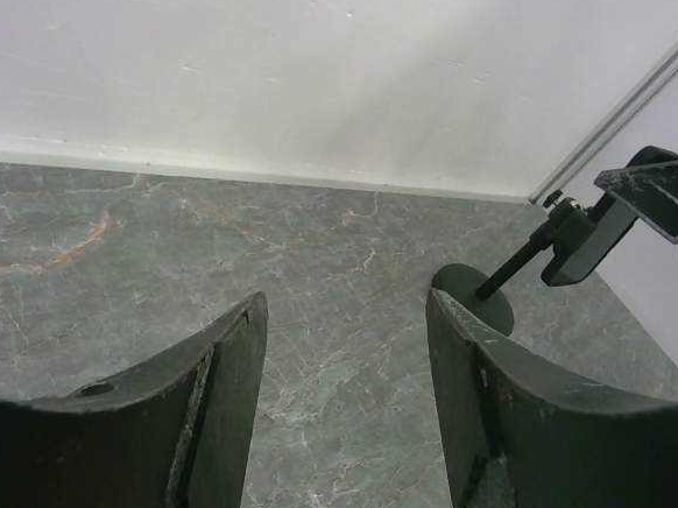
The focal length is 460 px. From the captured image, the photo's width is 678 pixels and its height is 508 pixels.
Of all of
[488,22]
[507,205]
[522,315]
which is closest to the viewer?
[488,22]

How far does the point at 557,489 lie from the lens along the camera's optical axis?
0.196 feet

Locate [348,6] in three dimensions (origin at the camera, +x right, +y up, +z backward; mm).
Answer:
(10, 245, -444)

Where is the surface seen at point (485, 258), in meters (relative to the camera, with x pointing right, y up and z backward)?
(0.209, -0.006, -0.646)

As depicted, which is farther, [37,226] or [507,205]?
[507,205]

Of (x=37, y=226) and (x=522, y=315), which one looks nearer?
(x=37, y=226)

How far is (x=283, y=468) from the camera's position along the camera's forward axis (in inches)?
12.90

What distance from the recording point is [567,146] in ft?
2.677

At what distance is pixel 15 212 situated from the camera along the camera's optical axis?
1.199ft

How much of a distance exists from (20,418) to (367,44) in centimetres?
50.9

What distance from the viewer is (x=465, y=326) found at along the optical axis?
0.108 m

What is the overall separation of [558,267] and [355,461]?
250 millimetres

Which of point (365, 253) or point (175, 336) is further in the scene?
point (365, 253)

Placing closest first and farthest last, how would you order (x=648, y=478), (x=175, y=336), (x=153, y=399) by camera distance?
1. (x=648, y=478)
2. (x=153, y=399)
3. (x=175, y=336)

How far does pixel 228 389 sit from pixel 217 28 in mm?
397

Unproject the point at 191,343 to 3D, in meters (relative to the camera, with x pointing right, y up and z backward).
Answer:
(-0.032, -0.020, -0.101)

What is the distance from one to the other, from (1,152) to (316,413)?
0.352 meters

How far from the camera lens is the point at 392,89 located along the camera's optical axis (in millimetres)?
548

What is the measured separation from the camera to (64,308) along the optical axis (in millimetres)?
334

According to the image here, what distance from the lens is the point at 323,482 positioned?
333 mm

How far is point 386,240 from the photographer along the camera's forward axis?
567mm

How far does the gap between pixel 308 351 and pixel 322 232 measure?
15.9 centimetres

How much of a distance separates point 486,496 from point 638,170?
349mm
